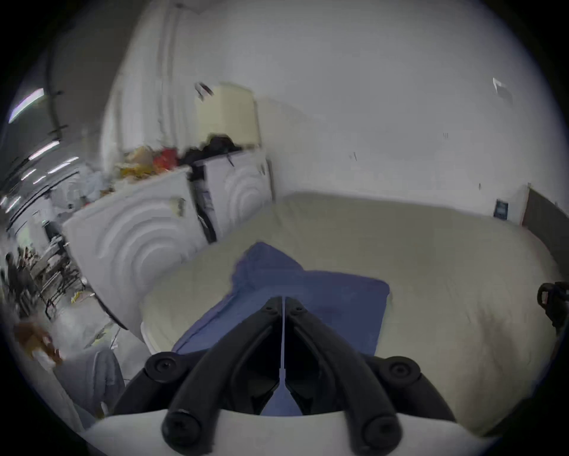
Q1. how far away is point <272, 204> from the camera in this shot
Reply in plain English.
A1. Looking through the camera, point <272, 204> is about 97.8cm away.

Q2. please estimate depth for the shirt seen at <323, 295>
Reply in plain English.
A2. The distance from the camera to the shirt seen at <323, 295> is 37.3cm.

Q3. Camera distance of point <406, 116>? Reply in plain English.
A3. Point <406, 116> appears at a camera distance of 68.4cm.

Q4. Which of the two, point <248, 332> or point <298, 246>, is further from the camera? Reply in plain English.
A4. Given point <248, 332> and point <298, 246>, the farther one from the lens is point <298, 246>.

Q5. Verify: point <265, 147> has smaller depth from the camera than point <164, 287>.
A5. no

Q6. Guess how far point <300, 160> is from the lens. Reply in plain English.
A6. Along the camera's viewing axis, point <300, 160> is 116.1cm out.

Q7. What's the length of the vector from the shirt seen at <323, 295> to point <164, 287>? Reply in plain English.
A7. The Euclidean distance from the shirt seen at <323, 295> to point <164, 287> measures 49.5cm.

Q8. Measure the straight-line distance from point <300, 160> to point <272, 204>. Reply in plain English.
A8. Measured point to point, point <300, 160> and point <272, 204> are 44.7cm apart.

